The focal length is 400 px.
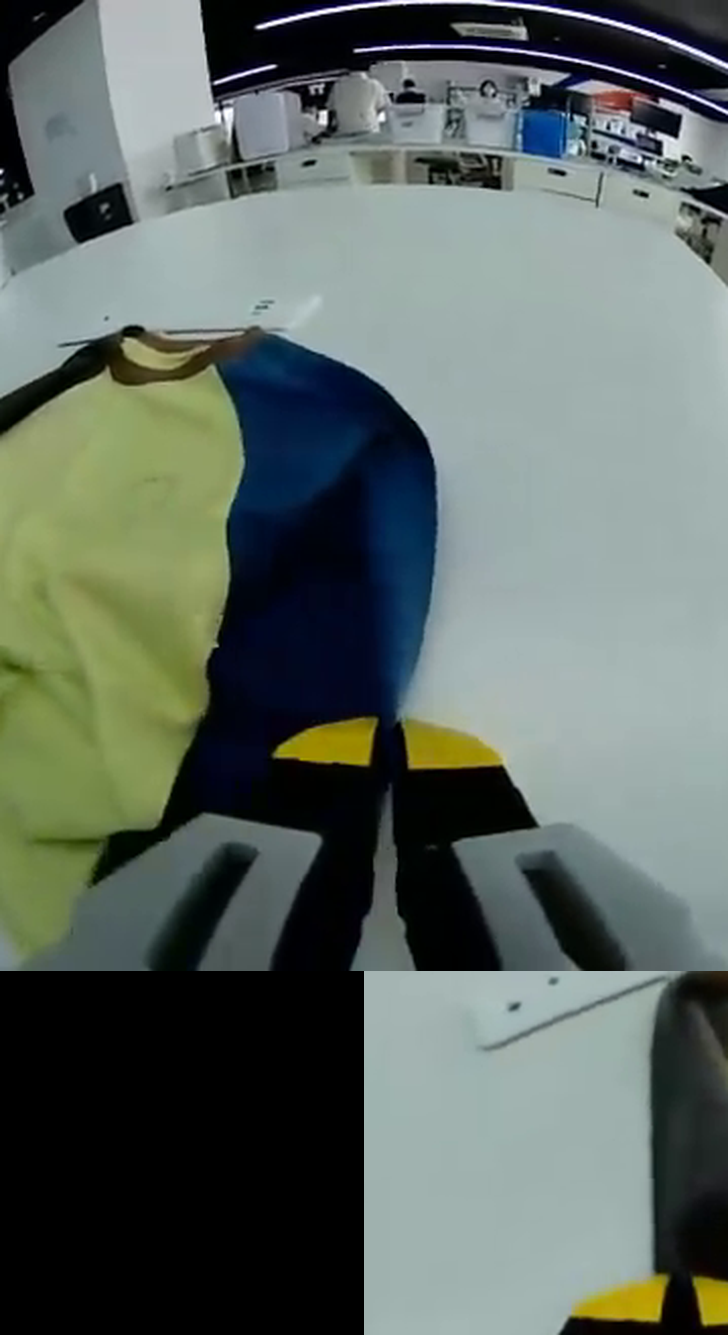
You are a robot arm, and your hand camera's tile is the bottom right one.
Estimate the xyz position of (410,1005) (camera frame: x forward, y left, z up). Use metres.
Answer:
(0.291, 0.114, 0.109)

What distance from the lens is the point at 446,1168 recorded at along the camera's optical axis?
0.195m

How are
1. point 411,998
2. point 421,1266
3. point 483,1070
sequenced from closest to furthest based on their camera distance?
point 421,1266 → point 483,1070 → point 411,998

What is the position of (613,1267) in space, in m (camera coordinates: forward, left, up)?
(0.147, -0.024, -0.044)

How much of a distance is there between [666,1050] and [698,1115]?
0.051m

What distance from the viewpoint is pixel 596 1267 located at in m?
0.149

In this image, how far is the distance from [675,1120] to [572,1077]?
6.6 centimetres

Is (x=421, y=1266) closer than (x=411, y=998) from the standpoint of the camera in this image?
Yes

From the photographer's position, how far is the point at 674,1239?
0.432ft

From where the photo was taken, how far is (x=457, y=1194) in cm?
18.5

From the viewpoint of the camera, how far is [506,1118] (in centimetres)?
20.1

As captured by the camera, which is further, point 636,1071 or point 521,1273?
point 636,1071

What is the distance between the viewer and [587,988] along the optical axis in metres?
0.244

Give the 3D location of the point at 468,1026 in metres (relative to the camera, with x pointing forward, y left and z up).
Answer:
(0.253, 0.054, 0.080)

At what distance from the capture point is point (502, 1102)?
8.20 inches

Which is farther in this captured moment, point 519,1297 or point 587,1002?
point 587,1002

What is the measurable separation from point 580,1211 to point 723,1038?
0.119m

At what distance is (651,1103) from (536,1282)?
0.097 m

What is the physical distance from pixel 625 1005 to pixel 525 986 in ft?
0.252

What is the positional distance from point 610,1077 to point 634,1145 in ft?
0.143

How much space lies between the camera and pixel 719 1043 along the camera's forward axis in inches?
7.35

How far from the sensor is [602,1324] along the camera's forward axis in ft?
0.289

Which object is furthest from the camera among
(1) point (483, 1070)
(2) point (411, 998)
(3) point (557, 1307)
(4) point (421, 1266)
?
(2) point (411, 998)
